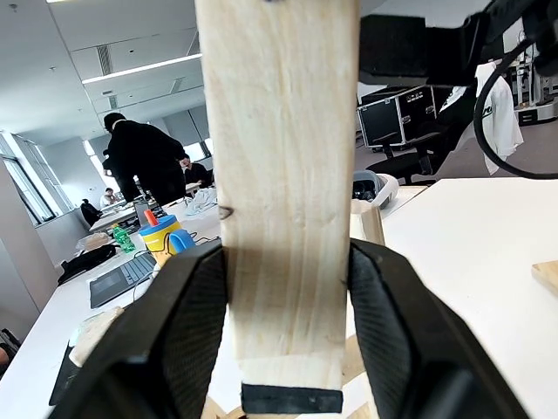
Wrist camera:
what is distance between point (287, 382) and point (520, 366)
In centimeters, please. 30.8
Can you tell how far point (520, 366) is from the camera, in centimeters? 26.8
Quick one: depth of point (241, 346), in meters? 0.090
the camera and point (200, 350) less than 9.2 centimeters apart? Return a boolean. true
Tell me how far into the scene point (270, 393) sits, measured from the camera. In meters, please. 0.095
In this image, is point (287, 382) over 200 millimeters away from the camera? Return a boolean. false
